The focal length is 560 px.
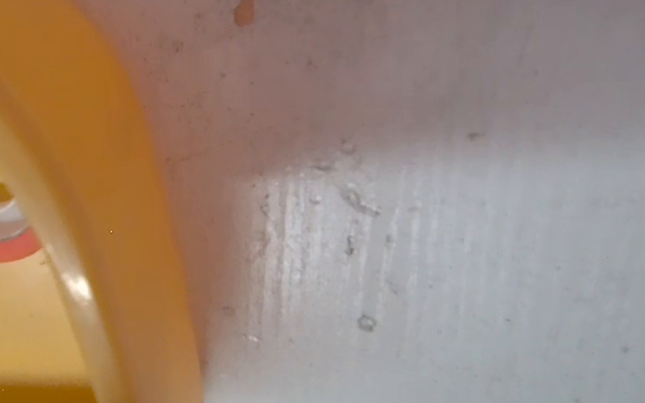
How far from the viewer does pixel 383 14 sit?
11.6 centimetres

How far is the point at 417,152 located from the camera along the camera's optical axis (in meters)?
0.129

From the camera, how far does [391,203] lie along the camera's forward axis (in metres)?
0.134

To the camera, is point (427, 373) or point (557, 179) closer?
point (557, 179)

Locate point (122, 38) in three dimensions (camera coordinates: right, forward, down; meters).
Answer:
(-0.044, 0.116, -0.034)

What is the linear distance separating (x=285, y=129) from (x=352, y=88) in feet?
0.053

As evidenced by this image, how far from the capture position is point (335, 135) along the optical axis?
127 millimetres

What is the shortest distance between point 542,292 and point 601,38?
0.053m

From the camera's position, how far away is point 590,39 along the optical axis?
4.69 inches

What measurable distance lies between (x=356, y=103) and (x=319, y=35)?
0.62 inches

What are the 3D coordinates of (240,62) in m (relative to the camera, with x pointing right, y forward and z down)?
(-0.018, 0.119, -0.028)

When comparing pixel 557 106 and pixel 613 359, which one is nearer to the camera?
pixel 557 106

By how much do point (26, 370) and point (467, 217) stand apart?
12.3 cm

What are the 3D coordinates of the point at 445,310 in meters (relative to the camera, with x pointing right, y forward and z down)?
(0.027, 0.147, 0.024)

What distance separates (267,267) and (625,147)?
7.6 centimetres

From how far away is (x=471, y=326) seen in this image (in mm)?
149

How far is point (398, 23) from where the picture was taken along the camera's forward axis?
0.117 metres

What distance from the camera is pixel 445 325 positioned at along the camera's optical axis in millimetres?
149

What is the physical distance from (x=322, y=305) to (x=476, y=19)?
0.231ft

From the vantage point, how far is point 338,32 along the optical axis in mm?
117

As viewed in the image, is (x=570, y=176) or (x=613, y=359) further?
(x=613, y=359)
